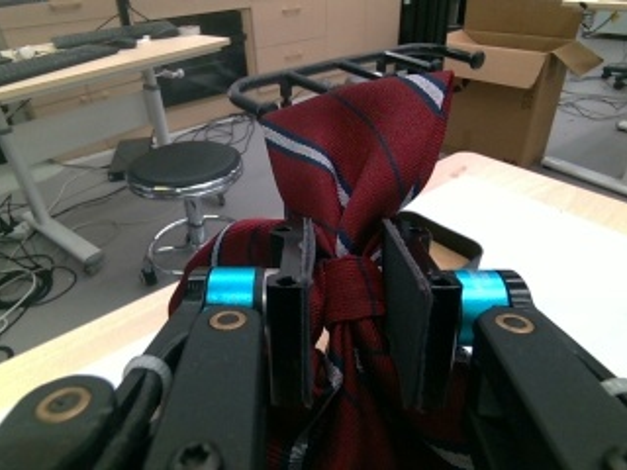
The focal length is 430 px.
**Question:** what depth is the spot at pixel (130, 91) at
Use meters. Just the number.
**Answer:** 1.737

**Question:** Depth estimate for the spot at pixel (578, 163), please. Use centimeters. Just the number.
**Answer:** 204.0

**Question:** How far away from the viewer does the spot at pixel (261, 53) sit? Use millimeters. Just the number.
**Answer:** 2774

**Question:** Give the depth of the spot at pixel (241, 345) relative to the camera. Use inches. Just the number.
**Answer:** 2.4

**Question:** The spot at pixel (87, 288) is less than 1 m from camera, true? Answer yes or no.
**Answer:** No.

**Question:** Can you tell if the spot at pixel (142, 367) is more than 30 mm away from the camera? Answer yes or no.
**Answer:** Yes.

